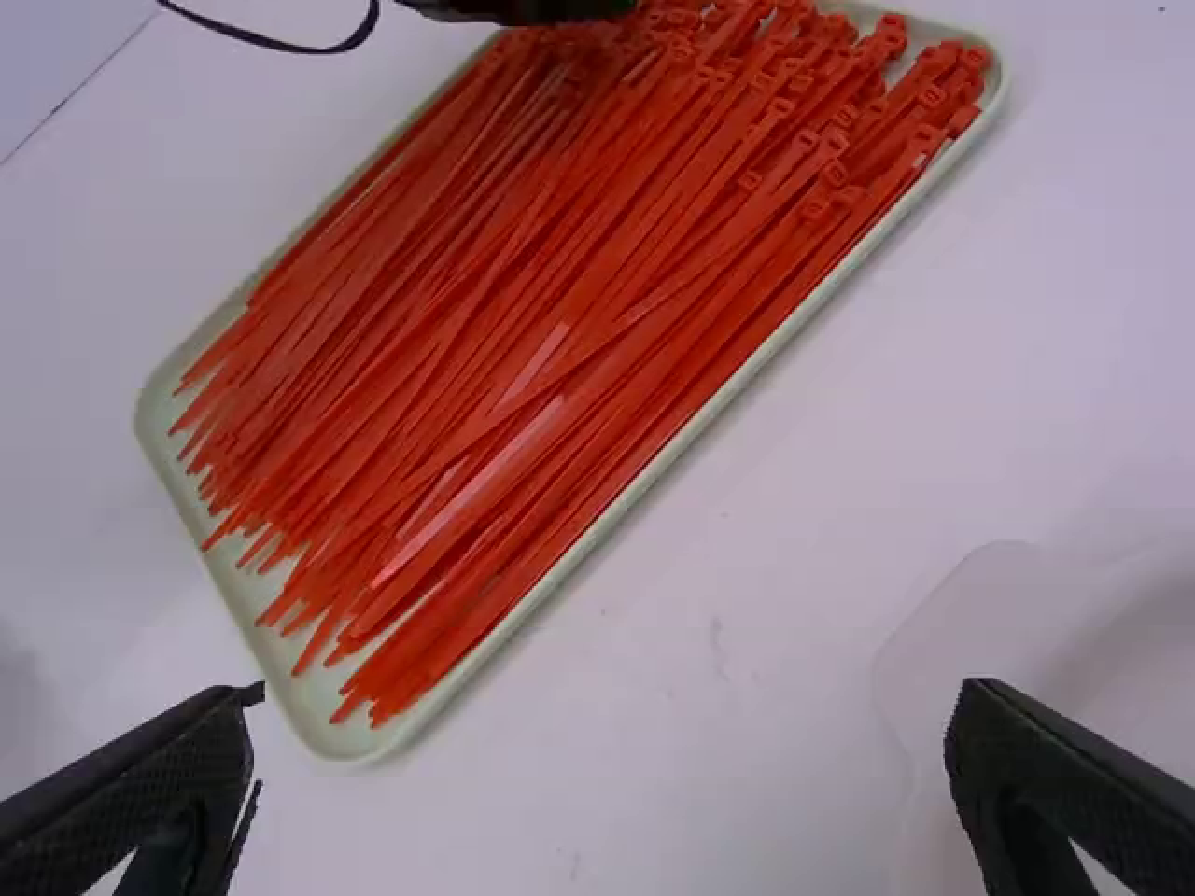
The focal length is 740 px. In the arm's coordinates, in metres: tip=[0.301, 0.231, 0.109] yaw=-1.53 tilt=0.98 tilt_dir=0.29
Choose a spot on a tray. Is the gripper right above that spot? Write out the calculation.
Tray: at (355, 732)
Spot straight below the gripper: (779, 786)
Error right in the picture ≈ -0.151 m
Error up in the picture ≈ 0.022 m
Picture right, in the arm's axes = (cos(yaw), sin(yaw)) = (cos(-1.53), sin(-1.53)) = (0.041, -0.999)
Picture up, in the arm's axes = (-sin(yaw), cos(yaw)) = (0.999, 0.041)
Move = error right * picture right + error up * picture up = -0.151 * (0.041, -0.999) + 0.022 * (0.999, 0.041) = (0.016, 0.152) m
Target = tip + move = (0.301, 0.231) + (0.016, 0.152) = (0.317, 0.383) m
Length of the move = sqrt(0.016^2 + 0.152^2) = 0.153 m
Lined up (within 0.02 m)? 0.153 >= 0.02, so no
